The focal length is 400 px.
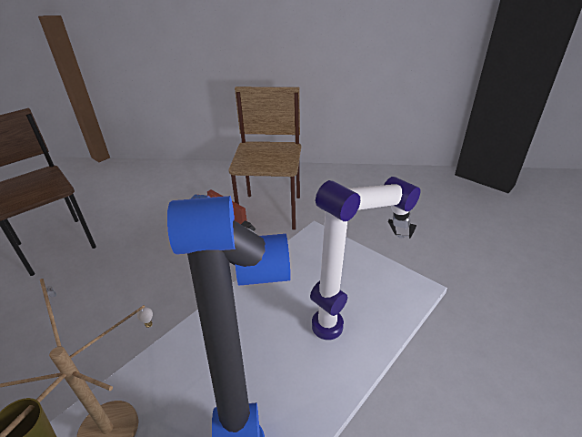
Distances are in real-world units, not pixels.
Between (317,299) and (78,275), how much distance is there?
194.4 centimetres

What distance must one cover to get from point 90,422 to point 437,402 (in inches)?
56.28

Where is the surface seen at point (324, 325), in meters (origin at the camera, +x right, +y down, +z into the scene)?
(0.098, 0.314, 1.175)

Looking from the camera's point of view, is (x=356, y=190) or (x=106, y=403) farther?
(x=106, y=403)

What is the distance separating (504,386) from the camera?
1832 mm

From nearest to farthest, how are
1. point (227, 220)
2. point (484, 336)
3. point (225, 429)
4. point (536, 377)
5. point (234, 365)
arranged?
point (227, 220), point (234, 365), point (225, 429), point (536, 377), point (484, 336)

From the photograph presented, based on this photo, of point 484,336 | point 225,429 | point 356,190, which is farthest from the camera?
point 484,336

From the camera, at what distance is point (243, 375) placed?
2.646 ft

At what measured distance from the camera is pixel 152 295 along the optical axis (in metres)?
2.326

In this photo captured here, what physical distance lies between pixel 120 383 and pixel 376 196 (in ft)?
2.802

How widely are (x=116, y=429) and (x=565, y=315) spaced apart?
7.269 ft

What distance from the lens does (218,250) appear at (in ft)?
2.153

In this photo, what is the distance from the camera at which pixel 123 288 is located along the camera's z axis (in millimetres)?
2377

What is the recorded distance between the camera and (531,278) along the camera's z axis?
2.351 meters

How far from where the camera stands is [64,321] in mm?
2192

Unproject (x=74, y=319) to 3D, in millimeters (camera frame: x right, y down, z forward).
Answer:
(-1197, 555, 2205)

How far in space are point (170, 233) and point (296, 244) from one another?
3.072 feet

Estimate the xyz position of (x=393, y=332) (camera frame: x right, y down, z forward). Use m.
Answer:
(0.307, 0.343, 1.199)

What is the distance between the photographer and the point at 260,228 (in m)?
2.781

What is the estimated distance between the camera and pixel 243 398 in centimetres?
82.1

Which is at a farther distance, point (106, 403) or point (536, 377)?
point (536, 377)

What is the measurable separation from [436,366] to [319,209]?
4.487 ft

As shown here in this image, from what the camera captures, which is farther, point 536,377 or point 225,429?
point 536,377
